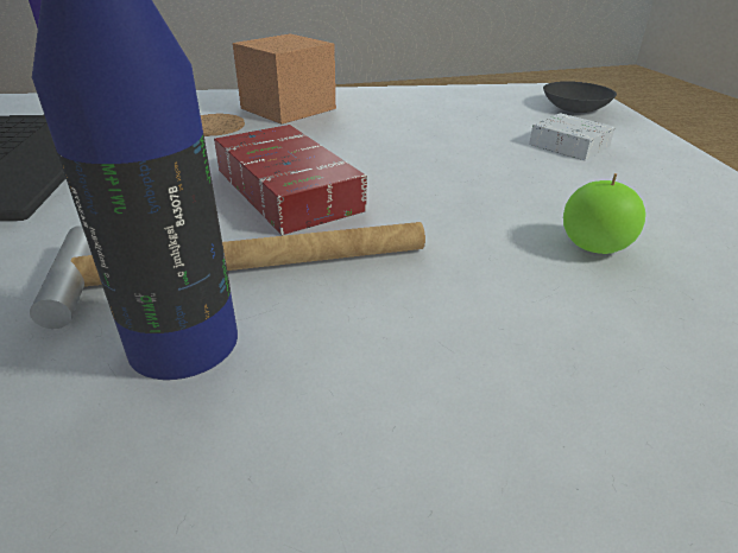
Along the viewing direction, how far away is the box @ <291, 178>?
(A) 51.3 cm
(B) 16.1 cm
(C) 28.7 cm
(A)
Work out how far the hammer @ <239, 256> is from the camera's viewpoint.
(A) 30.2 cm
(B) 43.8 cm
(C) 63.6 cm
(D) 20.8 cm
(B)
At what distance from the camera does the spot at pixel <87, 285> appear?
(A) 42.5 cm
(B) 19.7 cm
(A)
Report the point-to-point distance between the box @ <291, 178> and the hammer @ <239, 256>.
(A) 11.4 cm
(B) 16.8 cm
(A)
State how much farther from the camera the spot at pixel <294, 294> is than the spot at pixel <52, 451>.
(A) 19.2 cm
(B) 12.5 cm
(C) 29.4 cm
(B)
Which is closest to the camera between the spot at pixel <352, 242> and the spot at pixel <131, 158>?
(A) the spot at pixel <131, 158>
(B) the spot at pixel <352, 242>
(A)
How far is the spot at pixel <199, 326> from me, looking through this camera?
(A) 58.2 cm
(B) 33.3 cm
(B)
